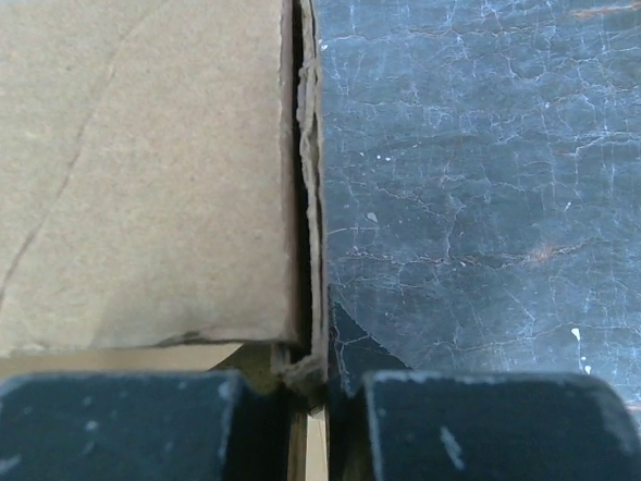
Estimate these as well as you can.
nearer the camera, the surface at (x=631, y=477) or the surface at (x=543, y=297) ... The surface at (x=631, y=477).
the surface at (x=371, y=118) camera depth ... 0.333 m.
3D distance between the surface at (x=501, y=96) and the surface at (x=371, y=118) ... 0.095 m.
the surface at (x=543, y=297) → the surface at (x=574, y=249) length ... 0.038 m.
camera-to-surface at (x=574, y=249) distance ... 0.285 m.
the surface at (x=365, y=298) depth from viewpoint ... 0.327 m.
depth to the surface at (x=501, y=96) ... 0.305 m.
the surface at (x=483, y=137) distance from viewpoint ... 0.307 m.
